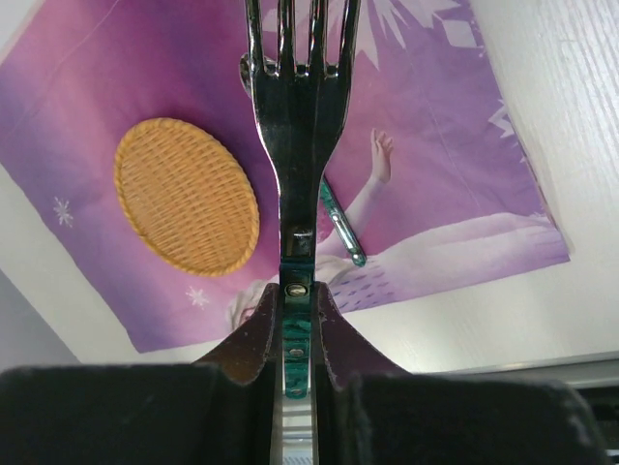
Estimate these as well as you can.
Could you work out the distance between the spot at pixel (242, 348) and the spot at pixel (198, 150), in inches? 12.4 inches
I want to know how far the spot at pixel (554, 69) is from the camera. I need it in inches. 9.8 inches
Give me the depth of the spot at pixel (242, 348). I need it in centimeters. 8.4 centimeters
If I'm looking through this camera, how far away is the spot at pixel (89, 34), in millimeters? 361 millimeters
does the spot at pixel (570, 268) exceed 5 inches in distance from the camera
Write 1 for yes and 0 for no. 1
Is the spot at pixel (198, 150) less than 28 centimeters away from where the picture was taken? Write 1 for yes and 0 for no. 0
